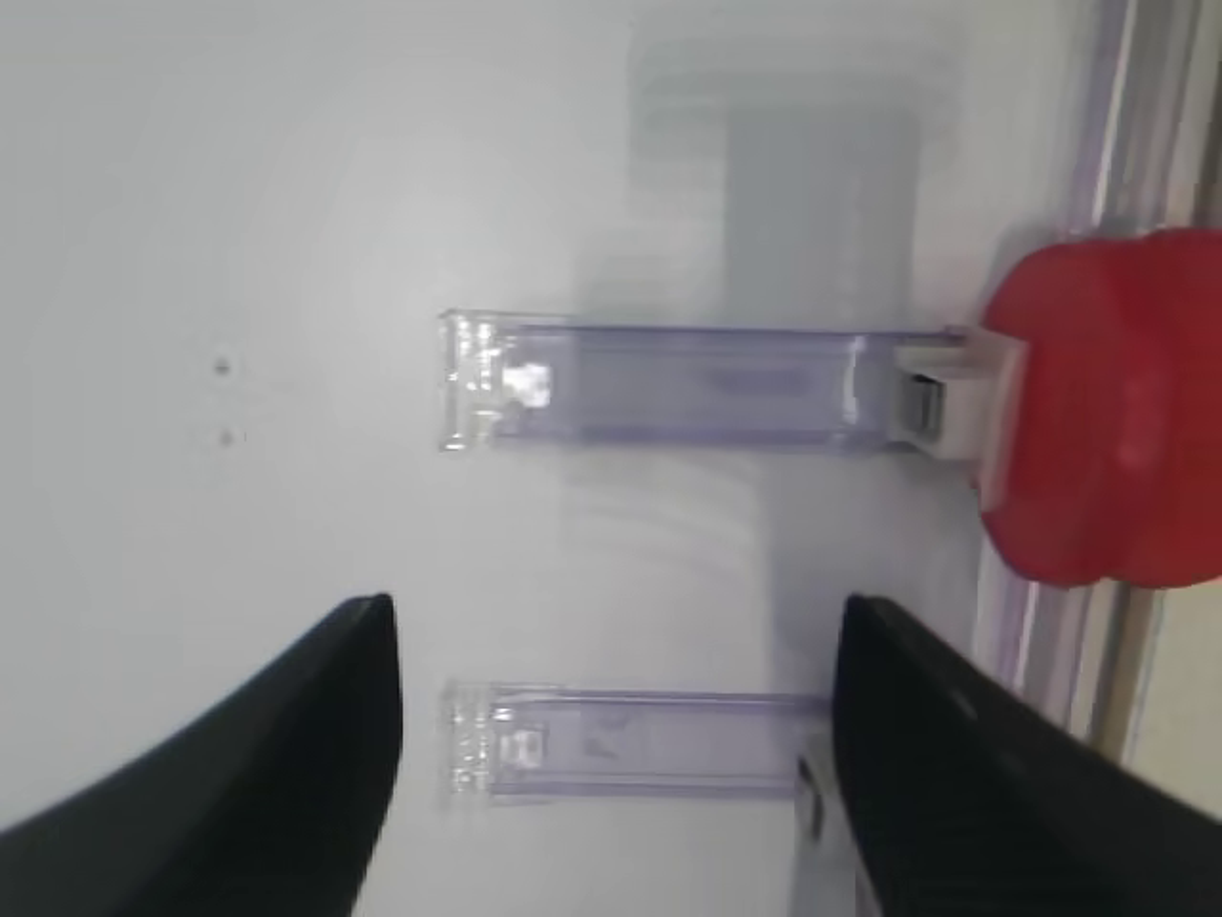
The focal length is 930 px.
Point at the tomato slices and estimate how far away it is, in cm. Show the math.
Location: (1117, 409)
Opposite edges: (1100, 239), (1100, 579)
Apparent size = 579 - 239 = 340 px
True size ≈ 7.2 cm
Distance = focal length * true size / apparent size = 930 * 7.2 / 340 = 19.7 cm
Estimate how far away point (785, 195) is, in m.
0.254
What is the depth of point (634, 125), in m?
0.249
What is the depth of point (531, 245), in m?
0.256
